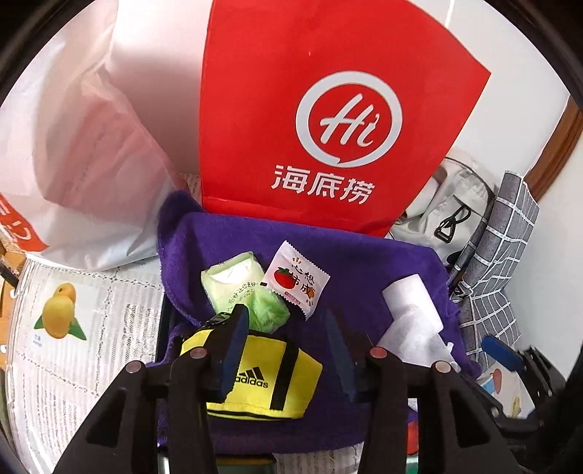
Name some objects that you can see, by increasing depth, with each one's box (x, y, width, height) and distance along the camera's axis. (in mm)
1. yellow adidas pouch: [181, 329, 141, 91], 149 mm
2. green plastic packet: [201, 252, 88, 82], 191 mm
3. purple towel: [158, 191, 322, 263], 199 mm
4. white snack packet: [262, 241, 68, 79], 217 mm
5. white tissue roll: [382, 274, 61, 60], 224 mm
6. white fabric bag: [387, 147, 111, 118], 253 mm

